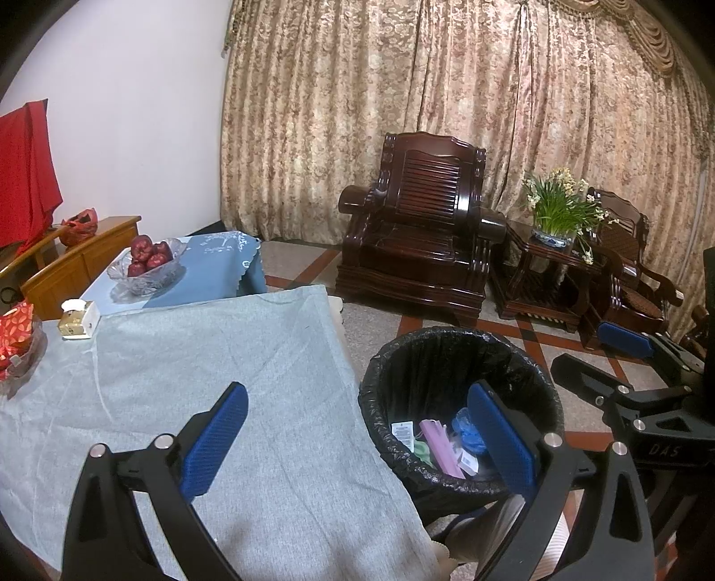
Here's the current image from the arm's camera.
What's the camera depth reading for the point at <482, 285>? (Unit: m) 1.26 meters from the camera.
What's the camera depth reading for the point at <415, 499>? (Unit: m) 0.27 meters from the camera.
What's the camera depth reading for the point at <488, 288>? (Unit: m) 1.77 meters from the camera.
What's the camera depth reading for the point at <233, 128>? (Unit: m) 1.90 meters from the camera.
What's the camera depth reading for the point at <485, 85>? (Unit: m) 1.30 meters from the camera.
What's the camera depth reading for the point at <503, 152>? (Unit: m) 1.49 meters from the camera.
